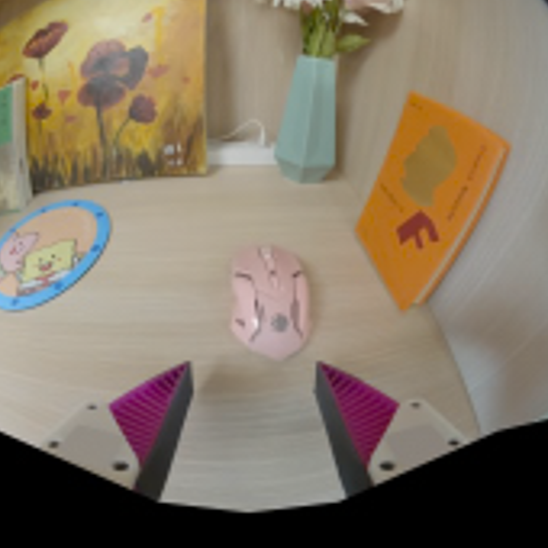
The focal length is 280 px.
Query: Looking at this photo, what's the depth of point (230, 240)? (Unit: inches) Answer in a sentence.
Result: I'd estimate 12.7 inches.
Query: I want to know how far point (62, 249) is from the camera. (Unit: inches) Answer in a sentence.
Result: Its depth is about 10.9 inches.
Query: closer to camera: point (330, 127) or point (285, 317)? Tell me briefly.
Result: Closer: point (285, 317)
